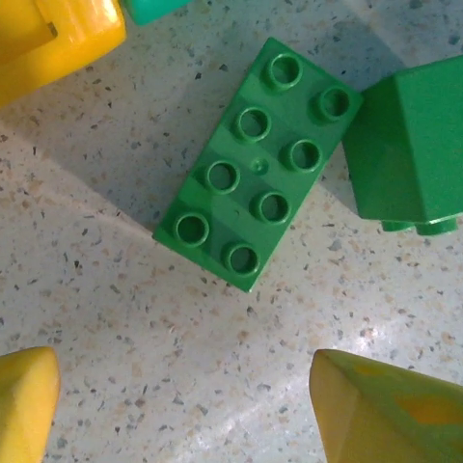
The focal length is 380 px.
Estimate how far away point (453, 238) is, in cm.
12.6
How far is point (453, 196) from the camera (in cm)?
9.3
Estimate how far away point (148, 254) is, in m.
0.121
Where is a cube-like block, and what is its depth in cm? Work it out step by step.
Location: (424, 154)
Edges: (414, 68), (414, 224)
Size in pixels = 224 − 68 = 156 px
Real size ≈ 3.9 cm
Depth = focal length × real size ÷ size in pixels = 380 × 3.9 ÷ 156 = 9.5 cm
